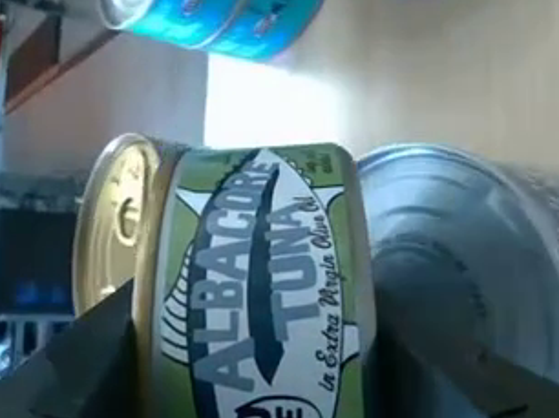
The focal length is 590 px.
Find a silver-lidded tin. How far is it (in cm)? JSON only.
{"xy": [503, 261], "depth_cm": 11.9}
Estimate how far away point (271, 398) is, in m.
0.077
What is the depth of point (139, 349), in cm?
8.2
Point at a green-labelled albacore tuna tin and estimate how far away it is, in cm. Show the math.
Pixel: (254, 303)
Edges: (139, 340), (375, 333)
Apparent size = √((375 − 139)² + (340 − 333)²) = 236 px
Physical size ≈ 3.2 cm
Depth = focal length × physical size / apparent size = 590 × 3.2 / 236 = 8.0 cm
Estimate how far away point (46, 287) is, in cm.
256.7
